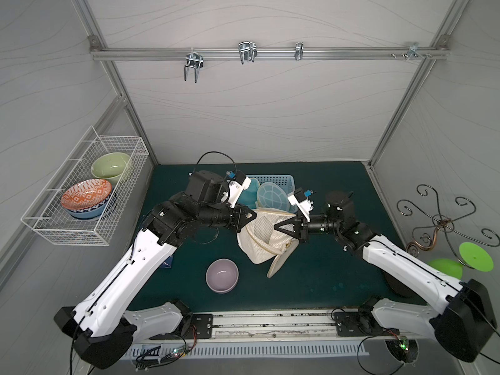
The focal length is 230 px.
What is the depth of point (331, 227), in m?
0.634
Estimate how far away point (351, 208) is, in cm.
58.7
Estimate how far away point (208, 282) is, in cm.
79.4
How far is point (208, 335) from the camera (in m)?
0.735
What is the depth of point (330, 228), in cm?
63.4
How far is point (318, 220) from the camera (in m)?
0.650
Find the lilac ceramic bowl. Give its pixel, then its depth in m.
(222, 274), 0.848 m
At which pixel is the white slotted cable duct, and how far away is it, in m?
(232, 349), 0.715 m
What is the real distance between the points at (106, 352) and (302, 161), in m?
1.101
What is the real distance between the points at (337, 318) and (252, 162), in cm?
78.4
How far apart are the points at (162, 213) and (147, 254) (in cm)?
7.7
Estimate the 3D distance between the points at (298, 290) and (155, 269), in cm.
56.7
